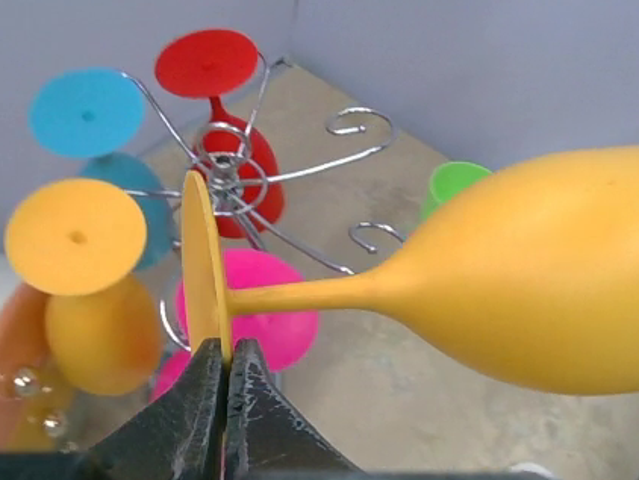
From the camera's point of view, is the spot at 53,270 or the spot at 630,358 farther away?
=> The spot at 53,270 is more distant.
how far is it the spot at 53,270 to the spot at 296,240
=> approx 473 mm
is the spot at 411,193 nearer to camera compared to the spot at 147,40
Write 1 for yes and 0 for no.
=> 0
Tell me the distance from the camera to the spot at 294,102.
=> The camera is 936 mm from the spot at 294,102.
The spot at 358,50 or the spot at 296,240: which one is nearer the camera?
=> It looks like the spot at 296,240 is nearer.
